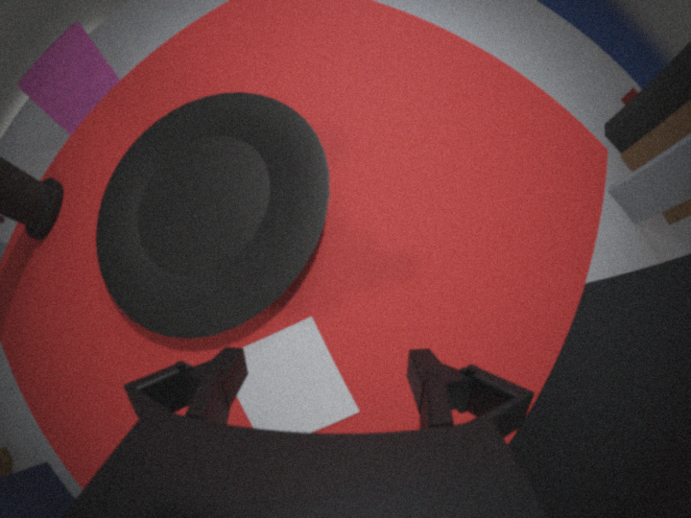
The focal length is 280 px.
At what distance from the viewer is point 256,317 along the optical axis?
0.711 ft

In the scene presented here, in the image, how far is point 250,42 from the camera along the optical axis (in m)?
0.30

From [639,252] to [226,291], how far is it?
2186mm

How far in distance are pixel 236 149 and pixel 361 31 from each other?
0.26m

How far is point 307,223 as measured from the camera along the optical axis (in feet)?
0.72

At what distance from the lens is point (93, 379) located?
0.631 feet

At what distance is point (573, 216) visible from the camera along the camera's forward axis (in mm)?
249

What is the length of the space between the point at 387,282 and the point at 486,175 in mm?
155

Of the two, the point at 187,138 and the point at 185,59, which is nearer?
the point at 187,138

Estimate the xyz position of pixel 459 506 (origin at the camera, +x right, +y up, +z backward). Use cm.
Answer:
(2.2, -4.8, -3.6)

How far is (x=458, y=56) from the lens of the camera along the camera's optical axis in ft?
0.99

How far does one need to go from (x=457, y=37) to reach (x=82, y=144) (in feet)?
1.94

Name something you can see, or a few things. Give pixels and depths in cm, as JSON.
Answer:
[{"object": "tile", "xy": [294, 382], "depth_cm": 20.4}, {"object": "plate", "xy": [212, 214], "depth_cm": 23.1}]

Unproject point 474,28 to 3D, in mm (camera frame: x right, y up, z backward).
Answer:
(986, 1763, -1462)

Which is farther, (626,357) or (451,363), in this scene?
(626,357)

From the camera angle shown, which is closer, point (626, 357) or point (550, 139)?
point (550, 139)

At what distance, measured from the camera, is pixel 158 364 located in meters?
0.20

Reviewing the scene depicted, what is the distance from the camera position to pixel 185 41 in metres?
0.30
